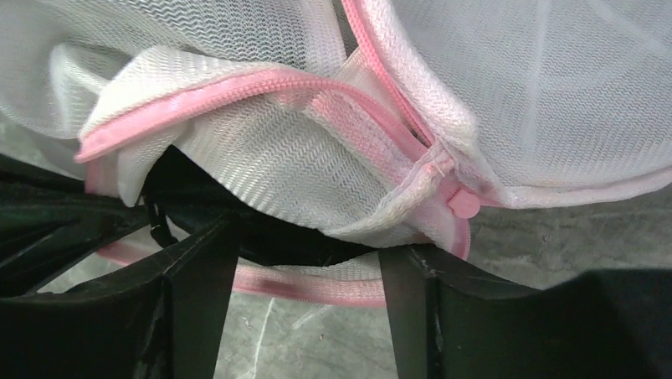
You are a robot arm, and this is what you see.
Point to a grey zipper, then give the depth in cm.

I can't find the grey zipper in this picture.

